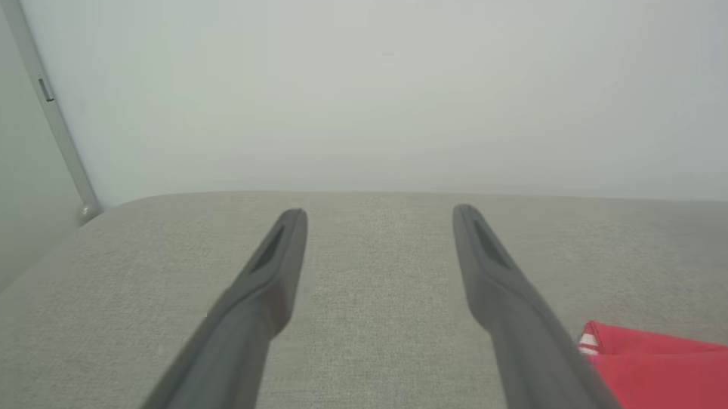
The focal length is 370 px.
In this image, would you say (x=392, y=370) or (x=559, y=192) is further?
(x=559, y=192)

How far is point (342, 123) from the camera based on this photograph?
2.077 feet

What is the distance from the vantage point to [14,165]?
589 mm

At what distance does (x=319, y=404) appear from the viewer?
24.9cm

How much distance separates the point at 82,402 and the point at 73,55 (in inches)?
23.04

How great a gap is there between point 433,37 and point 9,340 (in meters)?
0.587

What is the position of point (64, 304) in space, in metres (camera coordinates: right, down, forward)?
(-0.262, 0.088, 0.343)

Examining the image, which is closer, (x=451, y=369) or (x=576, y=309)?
(x=451, y=369)

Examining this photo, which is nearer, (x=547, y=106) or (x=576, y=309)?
(x=576, y=309)

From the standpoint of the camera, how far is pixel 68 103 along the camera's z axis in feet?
2.159

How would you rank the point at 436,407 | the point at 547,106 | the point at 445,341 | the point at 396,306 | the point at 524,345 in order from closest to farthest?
the point at 524,345 < the point at 436,407 < the point at 445,341 < the point at 396,306 < the point at 547,106

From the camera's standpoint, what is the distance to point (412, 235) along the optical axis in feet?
1.334

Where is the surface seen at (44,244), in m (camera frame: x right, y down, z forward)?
(-0.531, 0.066, 0.650)

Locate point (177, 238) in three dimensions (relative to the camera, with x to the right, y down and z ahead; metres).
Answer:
(-0.202, 0.036, 0.424)

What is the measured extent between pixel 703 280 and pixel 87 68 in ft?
2.899

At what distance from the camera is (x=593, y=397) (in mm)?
55

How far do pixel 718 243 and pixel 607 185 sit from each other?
290 millimetres

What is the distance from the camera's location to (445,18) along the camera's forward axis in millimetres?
537

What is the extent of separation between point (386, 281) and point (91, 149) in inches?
25.64

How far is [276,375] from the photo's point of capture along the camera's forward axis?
26.7 cm

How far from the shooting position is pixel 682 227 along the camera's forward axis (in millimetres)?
406

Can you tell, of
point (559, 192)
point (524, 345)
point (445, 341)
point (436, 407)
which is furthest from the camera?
point (559, 192)

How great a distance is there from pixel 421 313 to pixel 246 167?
1.610 feet
